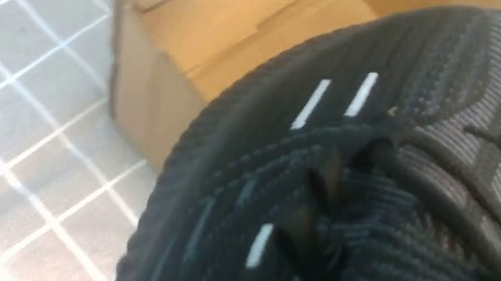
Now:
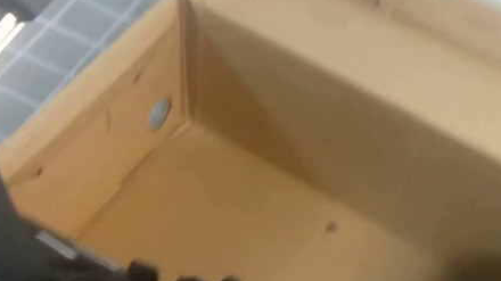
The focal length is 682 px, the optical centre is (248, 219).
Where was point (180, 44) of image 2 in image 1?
out of view
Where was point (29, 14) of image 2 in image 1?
moved
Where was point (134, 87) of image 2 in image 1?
out of view
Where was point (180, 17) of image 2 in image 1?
out of view
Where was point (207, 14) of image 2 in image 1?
out of view
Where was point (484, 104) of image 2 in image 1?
out of view
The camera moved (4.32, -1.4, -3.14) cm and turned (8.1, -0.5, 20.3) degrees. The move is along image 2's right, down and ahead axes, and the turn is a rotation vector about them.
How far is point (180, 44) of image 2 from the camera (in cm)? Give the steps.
Same point in image 1: out of view, so can't triangulate
Depth by eye ≈ 45.8 cm
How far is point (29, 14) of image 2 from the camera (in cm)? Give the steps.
Same point in image 1: it moved, so can't triangulate
Depth by eye ≈ 17.2 cm
